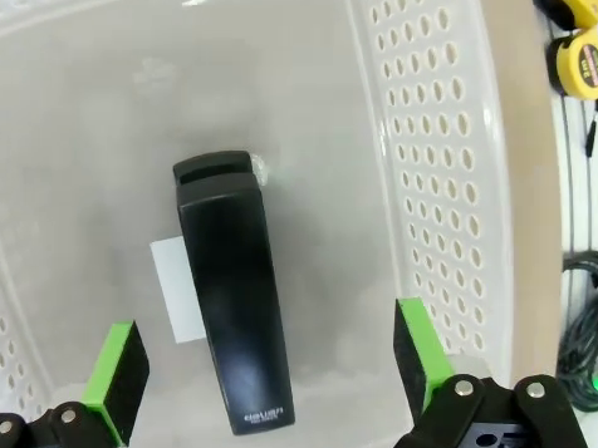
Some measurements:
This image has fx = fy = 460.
What depth does the camera see the white label at? Tell me briefly. Somewhere near 20.1 cm.
Find a yellow tape measure and give the pixel. 584,64
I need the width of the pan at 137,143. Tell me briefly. I can't find the pan in this picture.
Locate a small black stapler and estimate the distance from the camera (centimetres). 233,300, 15.9 cm
